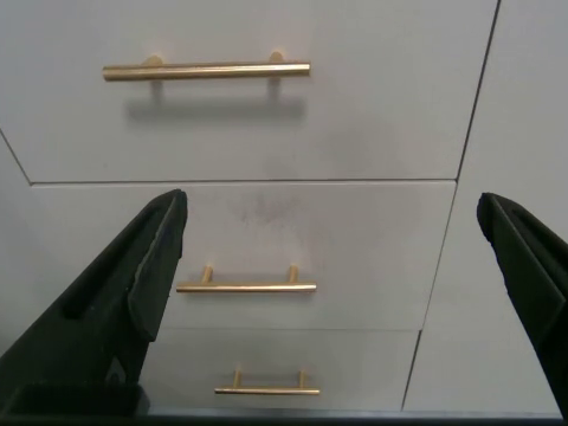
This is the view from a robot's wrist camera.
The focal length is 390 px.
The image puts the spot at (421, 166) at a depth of 36.2 centimeters.
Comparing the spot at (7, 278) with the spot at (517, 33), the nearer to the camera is the spot at (517, 33).
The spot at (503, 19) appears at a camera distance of 27.6 centimeters.
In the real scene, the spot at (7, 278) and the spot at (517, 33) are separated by 60.5 centimeters, point to point.
